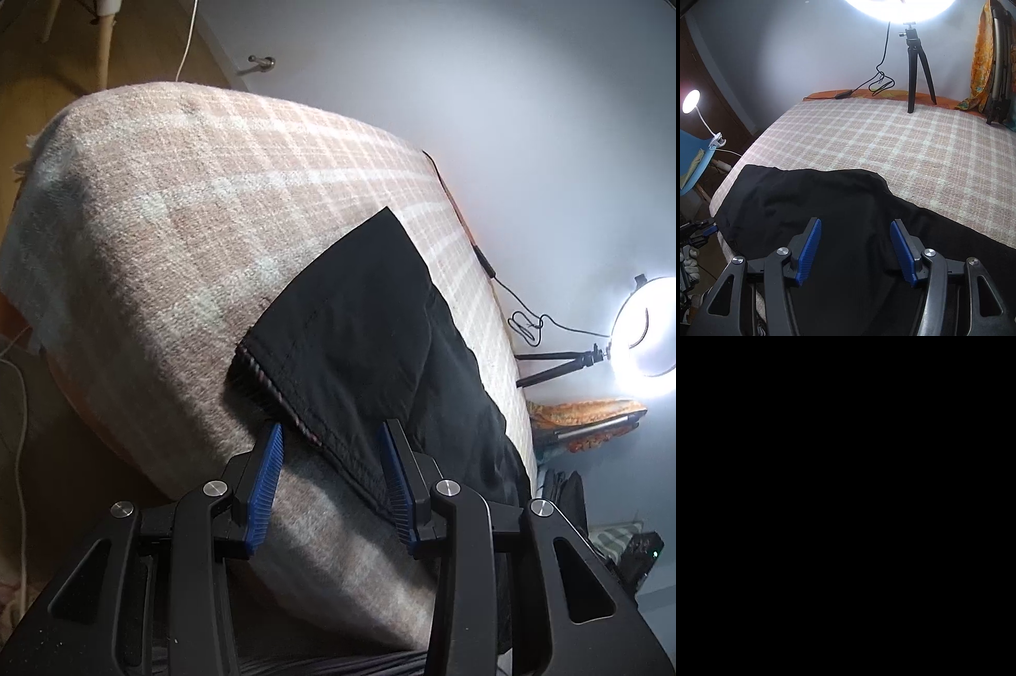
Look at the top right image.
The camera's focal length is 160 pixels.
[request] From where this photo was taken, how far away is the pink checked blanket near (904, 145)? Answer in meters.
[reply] 0.28 m
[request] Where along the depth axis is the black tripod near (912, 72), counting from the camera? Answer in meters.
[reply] 0.28 m
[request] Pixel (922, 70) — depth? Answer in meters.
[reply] 0.34 m
